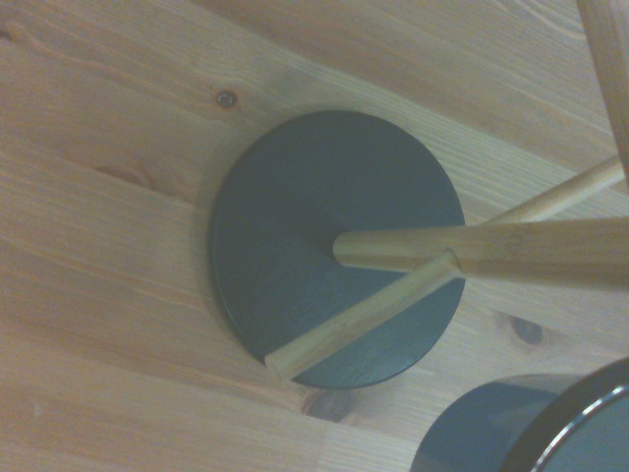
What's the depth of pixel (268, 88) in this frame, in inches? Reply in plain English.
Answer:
From the viewpoint of this photo, pixel (268, 88) is 13.3 inches away.
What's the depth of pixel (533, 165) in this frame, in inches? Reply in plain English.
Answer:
From the viewpoint of this photo, pixel (533, 165) is 15.4 inches away.
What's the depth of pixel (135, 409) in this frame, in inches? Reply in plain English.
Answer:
From the viewpoint of this photo, pixel (135, 409) is 12.2 inches away.
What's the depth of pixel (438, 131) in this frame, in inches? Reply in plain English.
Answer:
From the viewpoint of this photo, pixel (438, 131) is 14.6 inches away.
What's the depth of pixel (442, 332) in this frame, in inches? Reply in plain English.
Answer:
From the viewpoint of this photo, pixel (442, 332) is 13.8 inches away.
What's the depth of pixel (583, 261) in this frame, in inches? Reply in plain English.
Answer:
From the viewpoint of this photo, pixel (583, 261) is 6.2 inches away.
